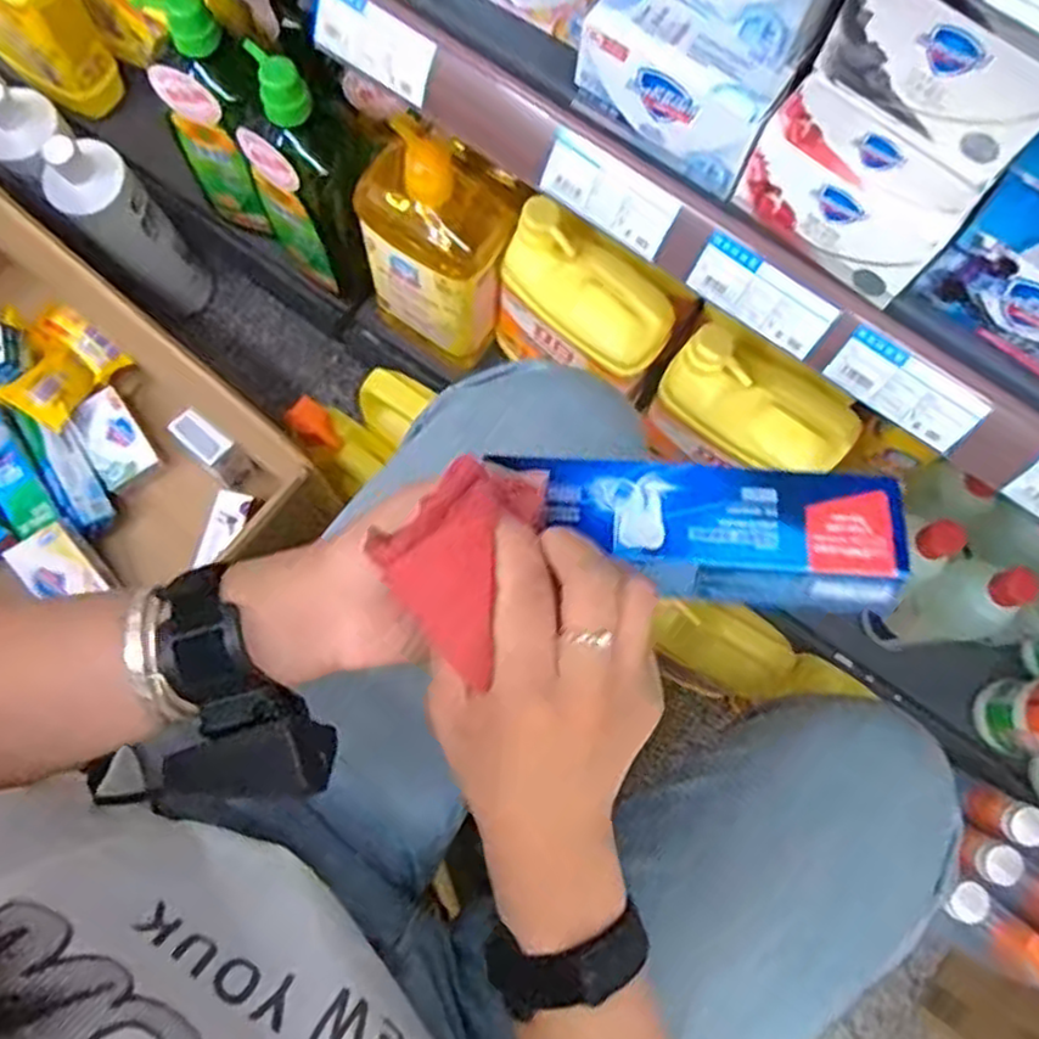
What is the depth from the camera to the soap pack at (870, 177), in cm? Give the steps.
Edge pixels: (764, 127), (938, 254)
Real span across the line of sight ~ 10.5 cm
Span in pixels = sqrt((938 - 764)**2 + (254 - 127)**2) = 215 px
Focal length ~ 840 px
Distance = focal length * real span / span in pixels = 840 * 10.5 / 215 = 41.0 cm
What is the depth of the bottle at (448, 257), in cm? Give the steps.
Edge pixels: (398, 115), (468, 367)
Real span across the line of sight ~ 22.3 cm
Span in pixels = sqrt((468 - 398)**2 + (367 - 115)**2) = 262 px
Distance = focal length * real span / span in pixels = 840 * 22.3 / 262 = 71.5 cm
